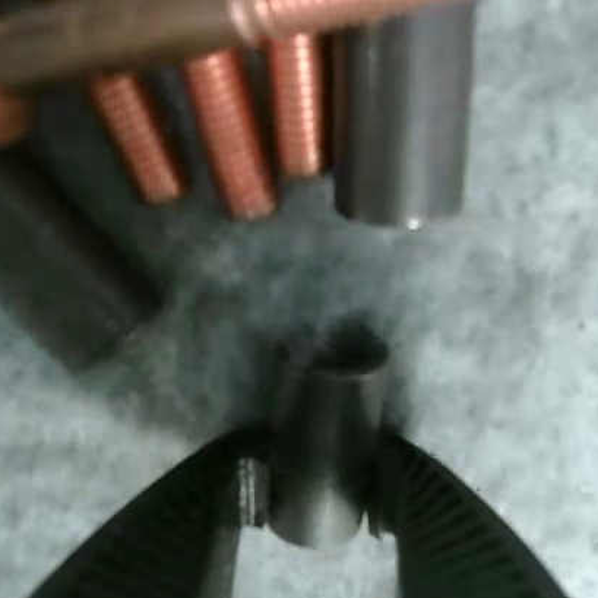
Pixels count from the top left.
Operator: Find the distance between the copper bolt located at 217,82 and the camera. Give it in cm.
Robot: Close to 8.6 cm.
